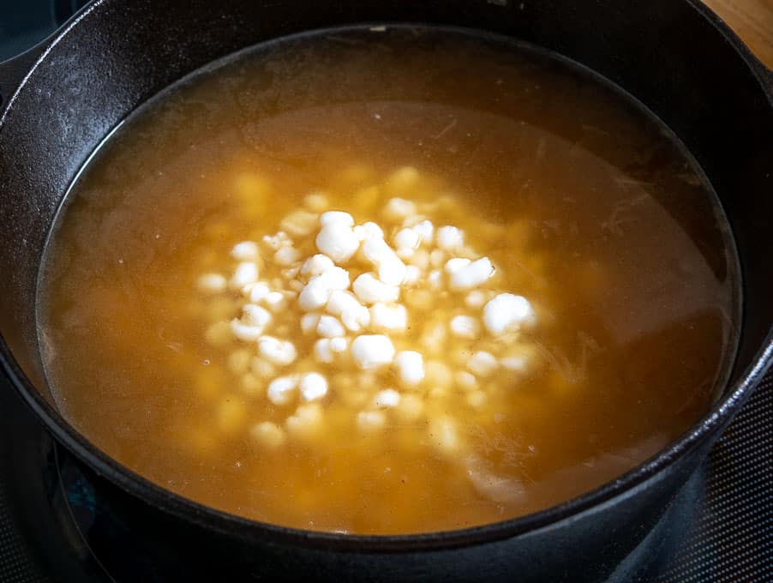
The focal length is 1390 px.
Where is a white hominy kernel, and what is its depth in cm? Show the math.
Position in the image: (506, 313)
Endpoints: (483, 321), (530, 304)
Size in the image = √((530 - 483)² + (321 - 304)²) = 50 px
True size ≈ 1.7 cm
Distance = focal length · true size / size in the image = 1390 · 1.7 / 50 = 47.3 cm
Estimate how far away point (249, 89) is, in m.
0.55
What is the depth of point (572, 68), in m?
0.56
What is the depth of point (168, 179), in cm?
52.1
